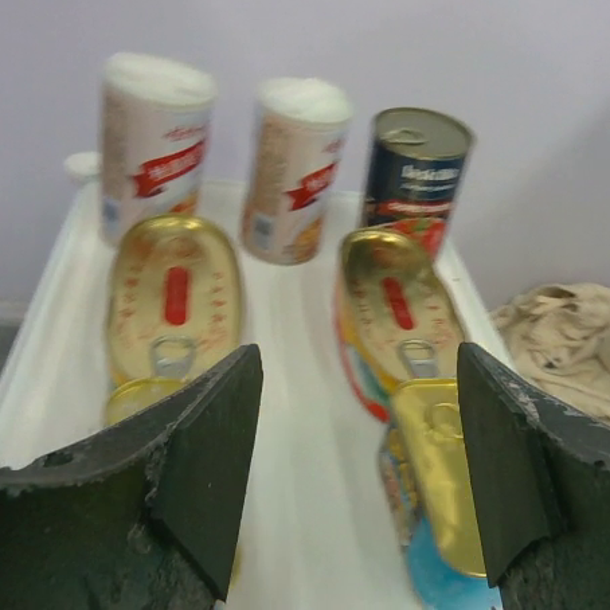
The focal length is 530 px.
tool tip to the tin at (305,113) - 22.4 cm
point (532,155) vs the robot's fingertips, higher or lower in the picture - higher
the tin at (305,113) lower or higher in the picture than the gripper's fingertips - higher
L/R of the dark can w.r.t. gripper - right
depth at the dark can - 36.7 cm
